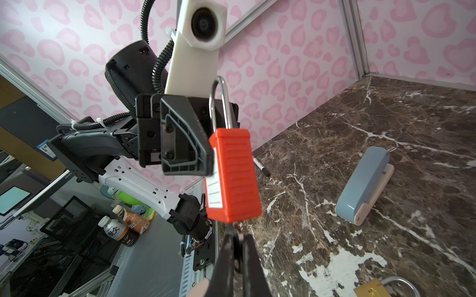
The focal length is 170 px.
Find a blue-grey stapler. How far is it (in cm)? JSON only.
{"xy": [372, 173], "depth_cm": 31.4}
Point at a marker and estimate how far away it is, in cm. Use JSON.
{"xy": [260, 166], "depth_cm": 60.2}
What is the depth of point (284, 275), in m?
0.336
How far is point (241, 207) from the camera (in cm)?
8.1
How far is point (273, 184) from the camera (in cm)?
52.1
